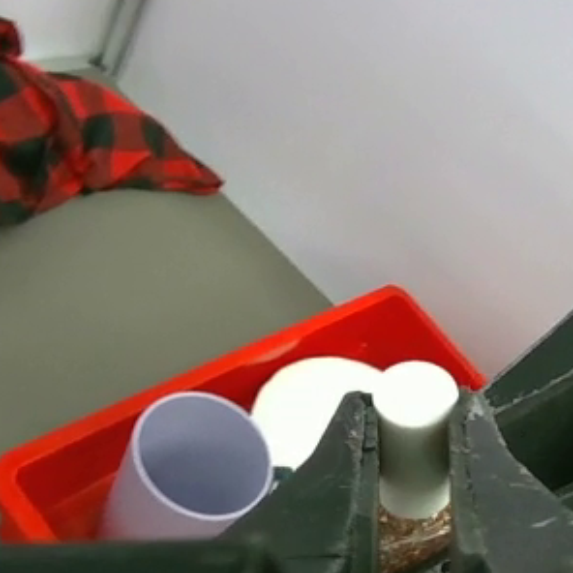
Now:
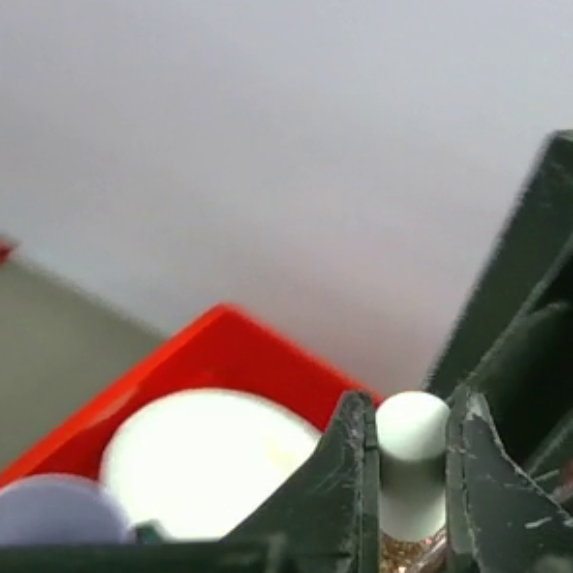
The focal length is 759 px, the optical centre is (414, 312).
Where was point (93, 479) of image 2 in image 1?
[247, 410]
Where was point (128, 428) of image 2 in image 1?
[282, 375]
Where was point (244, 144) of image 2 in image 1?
[459, 140]
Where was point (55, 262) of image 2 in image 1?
[253, 206]
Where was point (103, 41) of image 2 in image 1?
[357, 15]
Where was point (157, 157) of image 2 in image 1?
[374, 133]
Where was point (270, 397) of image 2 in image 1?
hidden
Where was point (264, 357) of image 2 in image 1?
[418, 346]
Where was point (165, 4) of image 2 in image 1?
out of view
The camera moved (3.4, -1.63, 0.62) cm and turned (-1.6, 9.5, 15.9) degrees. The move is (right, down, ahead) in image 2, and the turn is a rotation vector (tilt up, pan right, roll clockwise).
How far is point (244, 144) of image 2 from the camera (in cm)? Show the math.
Match in image 1: (459, 140)
Lens distortion: small
Without the rotation = (459, 140) rotated by (1.6, -9.5, -15.9) degrees = (281, 128)
Disparity in x = 281 - 244 = 37 px
Pixels from centre = 281 - 414 = -133 px
Depth = (focal length * move right - pixels from centre * move ahead) / disparity = (759 * 3.4 - (-133) * 0.62) / 37 = (2580.6 - (-82.46)) / 37 = 2663.06 / 37 = 72.0 cm
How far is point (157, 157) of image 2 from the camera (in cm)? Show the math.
Match in image 1: (374, 133)
Lens distortion: small
Without the rotation = (374, 133) rotated by (1.6, -9.5, -15.9) degrees = (194, 142)
Disparity in x = 194 - 157 = 37 px
Pixels from centre = 194 - 414 = -220 px
Depth = (focal length * move right - pixels from centre * move ahead) / disparity = (759 * 3.4 - (-220) * 0.62) / 37 = (2580.6 - (-136.4)) / 37 = 2717 / 37 = 73.4 cm
